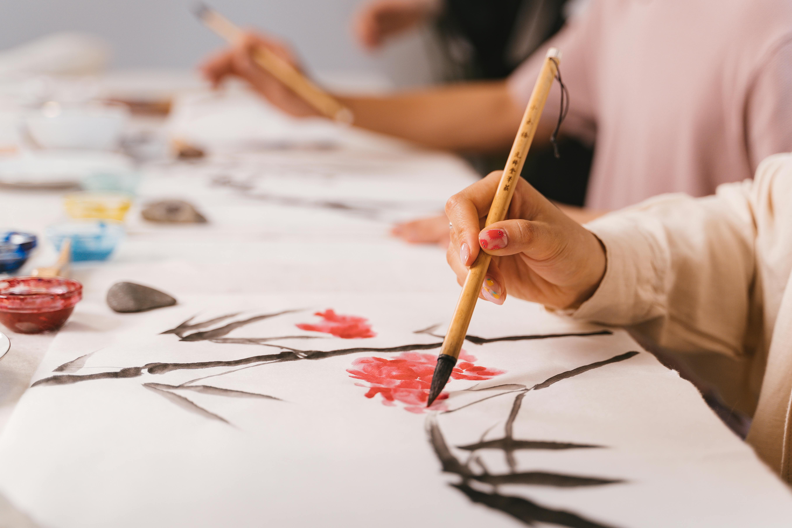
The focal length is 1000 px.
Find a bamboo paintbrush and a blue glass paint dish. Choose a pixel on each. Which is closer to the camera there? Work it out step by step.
Bamboo paintbrush: pixel (493, 215), depth ~ 63.1 cm
Blue glass paint dish: pixel (87, 238), depth ~ 80.1 cm
Depths: 63.1 < 80.1
Closer to the camera: bamboo paintbrush
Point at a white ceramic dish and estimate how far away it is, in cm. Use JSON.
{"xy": [78, 125], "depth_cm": 123.5}
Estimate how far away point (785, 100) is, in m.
0.85
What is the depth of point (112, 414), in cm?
56.7
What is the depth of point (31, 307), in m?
0.65
